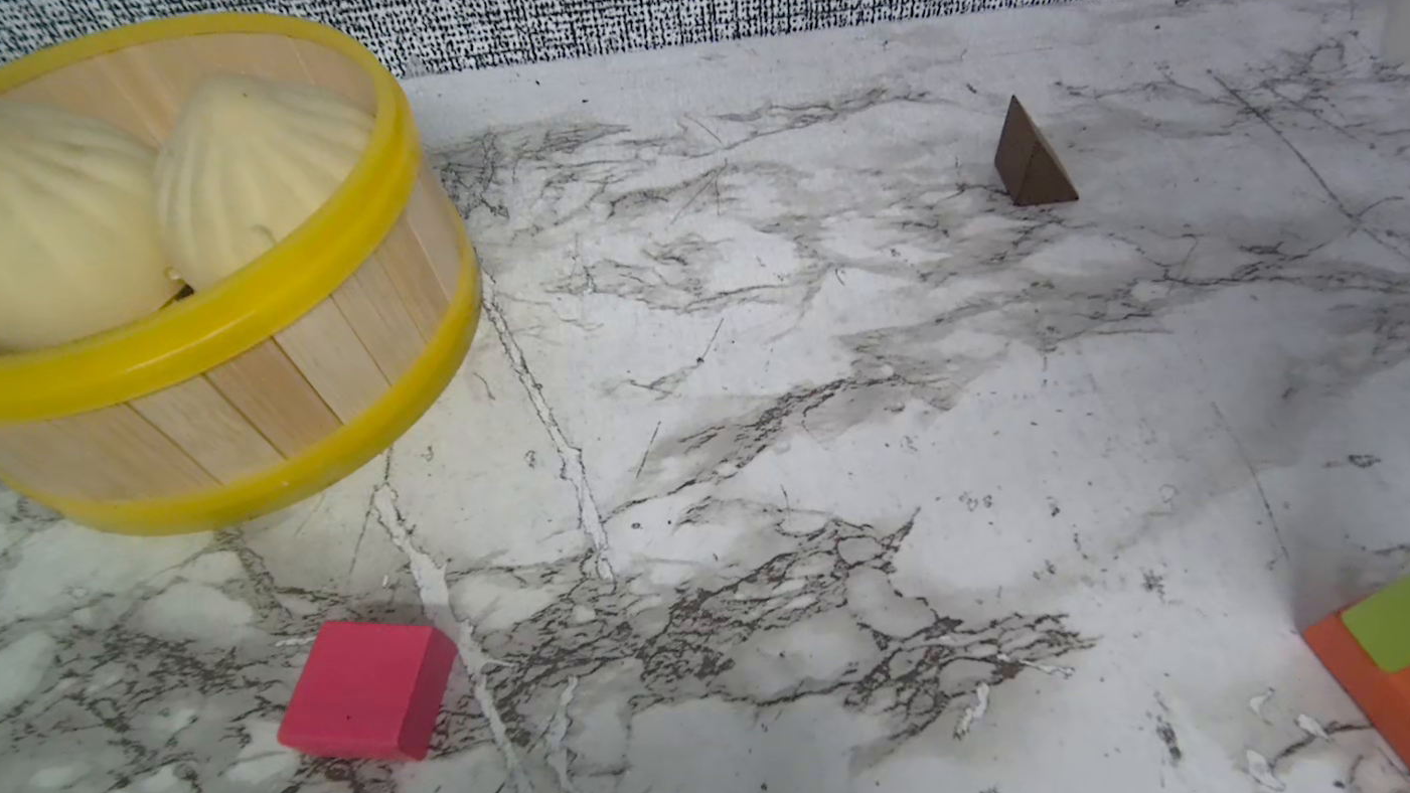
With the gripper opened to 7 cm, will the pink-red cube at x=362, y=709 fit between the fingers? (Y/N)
Y

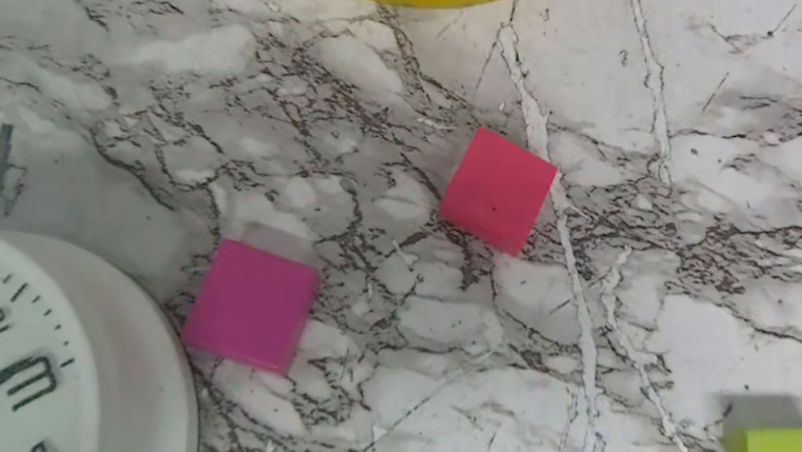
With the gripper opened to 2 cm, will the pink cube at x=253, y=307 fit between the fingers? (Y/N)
N

